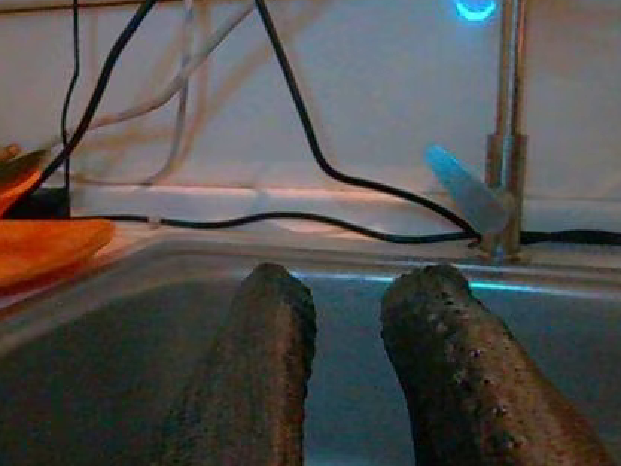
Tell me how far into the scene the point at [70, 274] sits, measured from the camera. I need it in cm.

40.8 cm.

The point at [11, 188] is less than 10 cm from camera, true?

No.

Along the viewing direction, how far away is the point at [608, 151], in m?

0.443 m.

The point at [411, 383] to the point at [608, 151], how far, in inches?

16.6 in.

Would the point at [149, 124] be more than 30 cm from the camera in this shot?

Yes.

